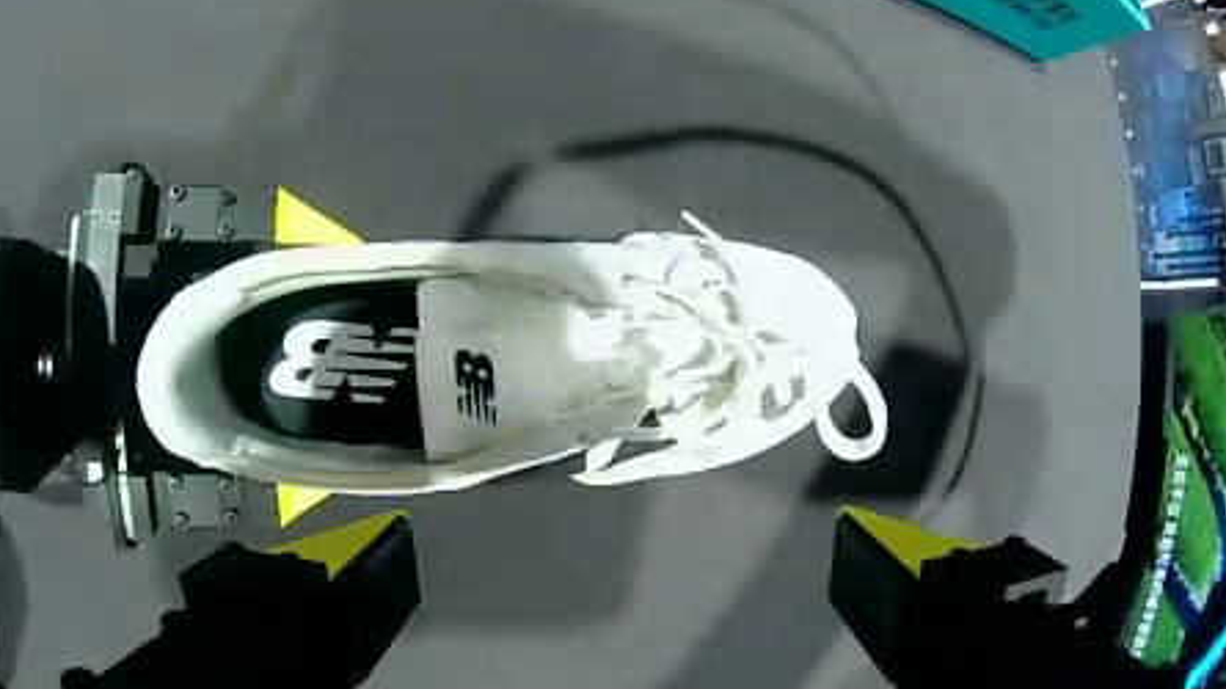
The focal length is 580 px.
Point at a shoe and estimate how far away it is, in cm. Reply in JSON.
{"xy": [381, 367], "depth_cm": 20.0}
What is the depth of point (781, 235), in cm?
31.4
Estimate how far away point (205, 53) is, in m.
0.206
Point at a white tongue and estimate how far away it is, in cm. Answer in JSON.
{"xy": [511, 359], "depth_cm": 16.9}
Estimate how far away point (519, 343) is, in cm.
17.0
